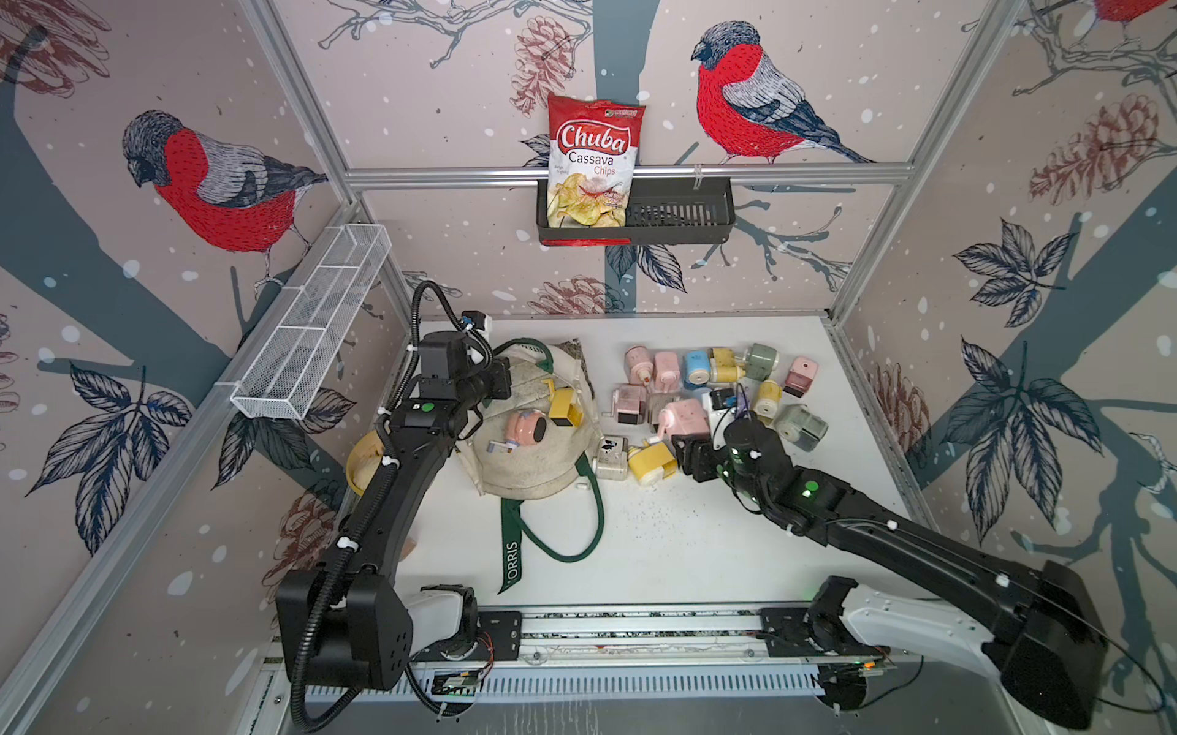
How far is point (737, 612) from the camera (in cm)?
77.9
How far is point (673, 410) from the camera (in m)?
0.782
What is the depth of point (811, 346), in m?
1.182
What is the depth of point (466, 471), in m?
0.884
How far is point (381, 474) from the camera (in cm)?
49.3
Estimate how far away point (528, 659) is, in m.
0.727
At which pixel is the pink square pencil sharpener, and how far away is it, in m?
(801, 373), 1.024 m
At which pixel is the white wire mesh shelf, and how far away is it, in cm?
(327, 297), 84.1 cm
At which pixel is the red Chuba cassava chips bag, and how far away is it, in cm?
(590, 186), 87.8 cm
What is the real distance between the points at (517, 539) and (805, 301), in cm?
97.3
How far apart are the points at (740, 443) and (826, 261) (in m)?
0.782
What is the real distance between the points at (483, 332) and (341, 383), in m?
0.456
